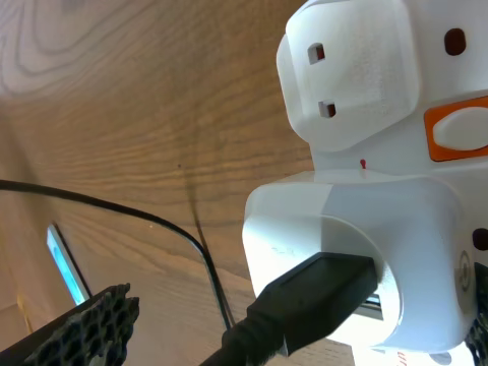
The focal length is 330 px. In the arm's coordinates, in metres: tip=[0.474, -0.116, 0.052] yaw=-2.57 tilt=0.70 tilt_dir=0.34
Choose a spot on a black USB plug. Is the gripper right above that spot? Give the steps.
Black USB plug: at (306, 303)
Spot straight below the gripper: (376, 229)
Gap right in the picture ~ 0.022 m, ignoring height (the point only appears left of the landing spot because of the viewpoint)
Gap up in the picture ~ 0.021 m, ignoring height (the point only appears below the landing spot because of the viewpoint)
Picture right, in the arm's axes = (cos(yaw), sin(yaw)) = (cos(-2.57), sin(-2.57)) = (-0.841, -0.541)
Picture up, in the arm's axes = (-sin(yaw), cos(yaw)) = (0.541, -0.841)
Move = gap right * picture right + gap up * picture up = 0.022 * (-0.841, -0.541) + 0.021 * (0.541, -0.841) = (-0.007, -0.030) m
New position = tip + move = (0.474, -0.116) + (-0.007, -0.030) = (0.467, -0.146) m
Length of the move = sqrt((-0.007)**2 + (-0.030)**2) = 0.031 m
Lined up (within 0.02 m)? 0.031 >= 0.02, so no
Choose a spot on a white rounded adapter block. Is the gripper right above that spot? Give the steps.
White rounded adapter block: at (347, 61)
Spot straight below the gripper: (376, 229)
Gap right in the picture ~ -0.002 m
Gap up in the picture ~ 0.067 m
Picture right, in the arm's axes = (cos(yaw), sin(yaw)) = (cos(-2.57), sin(-2.57)) = (-0.841, -0.541)
Picture up, in the arm's axes = (-sin(yaw), cos(yaw)) = (0.541, -0.841)
Move = gap right * picture right + gap up * picture up = -0.002 * (-0.841, -0.541) + 0.067 * (0.541, -0.841) = (0.038, -0.055) m
New position = tip + move = (0.474, -0.116) + (0.038, -0.055) = (0.512, -0.171) m
Length of the move = sqrt(0.038**2 + (-0.055)**2) = 0.067 m
Lined up (within 0.02 m)? 0.067 >= 0.02, so no
